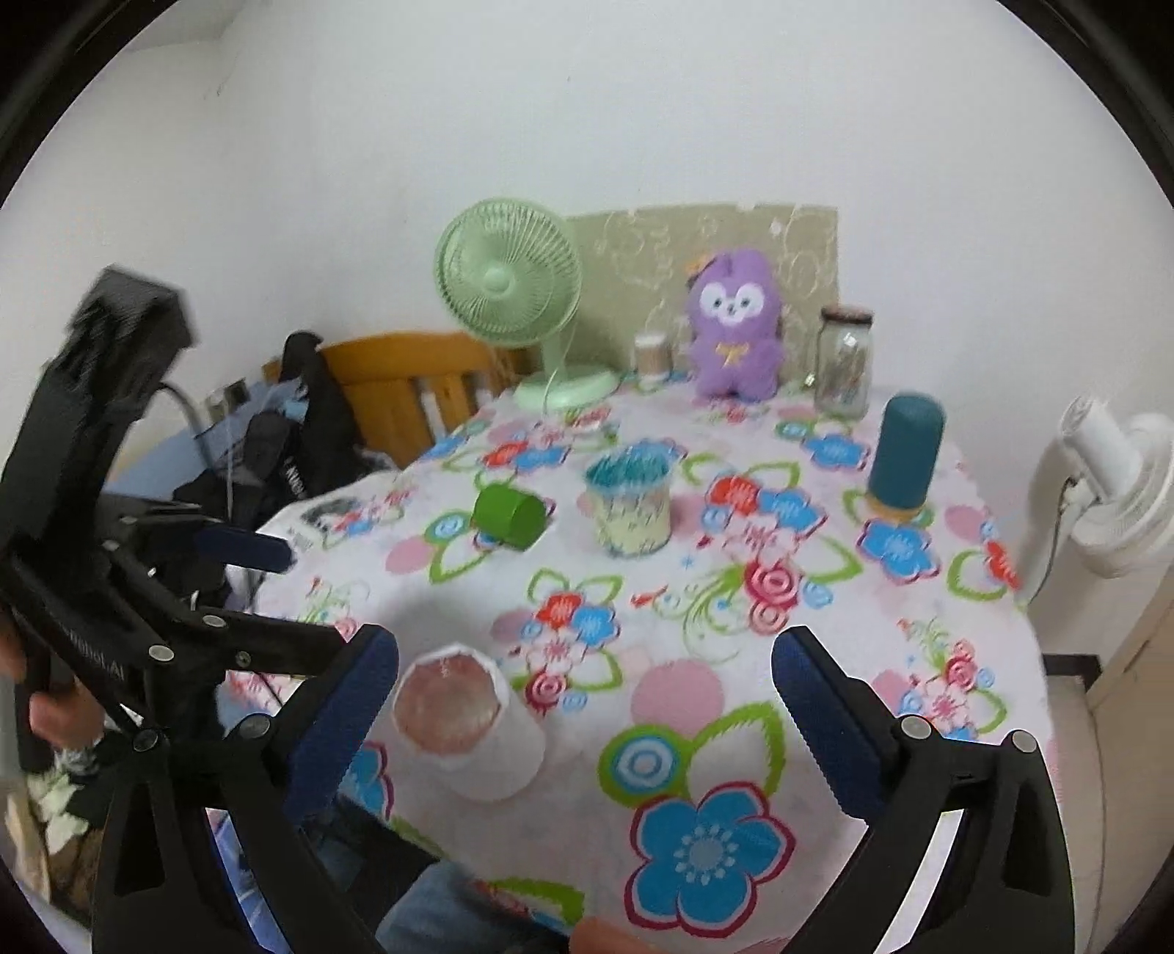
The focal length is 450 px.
Prompt: The purple plush toy located at (x=736, y=330) or the teal bottle located at (x=906, y=458), which one's closer?
Response: The teal bottle.

Prompt: The green fan located at (x=509, y=287) or the flowered tablecloth located at (x=771, y=514), which one's closer?
Response: The flowered tablecloth.

Prompt: how wide would u say the striped cup located at (x=628, y=505) is
(in millimeters)
Response: 65 mm.

Prompt: How much jaw opening does the green cup located at (x=507, y=514) require in millimeters?
Response: 68 mm.

Prompt: Longest visible extent of the striped cup located at (x=628, y=505) in millimeters?
Response: 99 mm.

